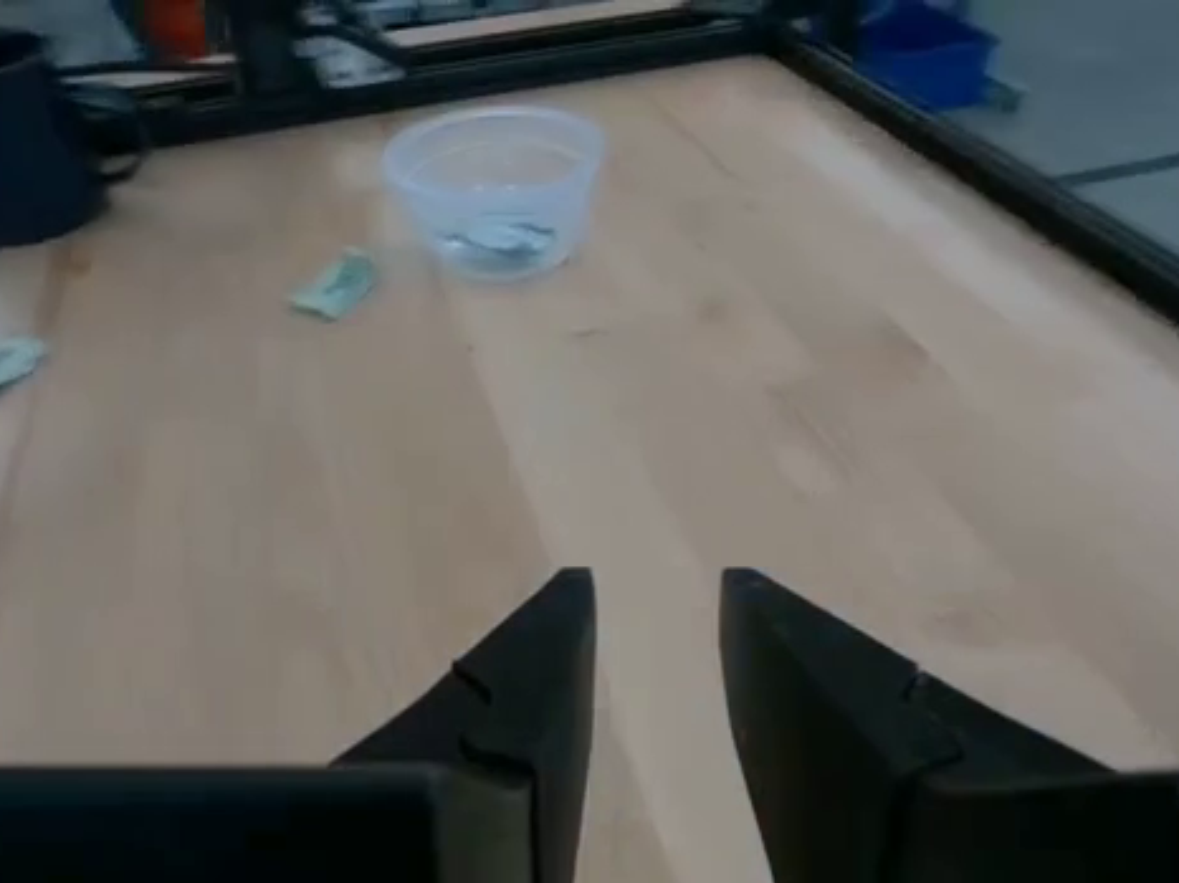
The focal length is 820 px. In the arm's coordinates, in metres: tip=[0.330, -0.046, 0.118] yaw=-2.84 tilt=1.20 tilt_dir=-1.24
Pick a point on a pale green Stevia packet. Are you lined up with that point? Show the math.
Pale green Stevia packet: at (8, 358)
Where the gripper would land if it went straight down: below the image
Error right in the image ≈ -0.277 m
Error up in the image ≈ 0.237 m
Image right, in the arm's axes = (cos(yaw), sin(yaw)) = (cos(-2.84), sin(-2.84)) = (-0.955, -0.297)
Image up, in the arm's axes = (-sin(yaw), cos(yaw)) = (0.297, -0.955)
Move = error right * image right + error up * image up = -0.277 * (-0.955, -0.297) + 0.237 * (0.297, -0.955) = (0.335, -0.144) m
New position = tip + move = (0.330, -0.046) + (0.335, -0.144) = (0.665, -0.190) m
Length of the move = sqrt(0.335^2 + (-0.144)^2) = 0.365 m
Lined up (within 0.02 m)? 0.365 >= 0.02, so no
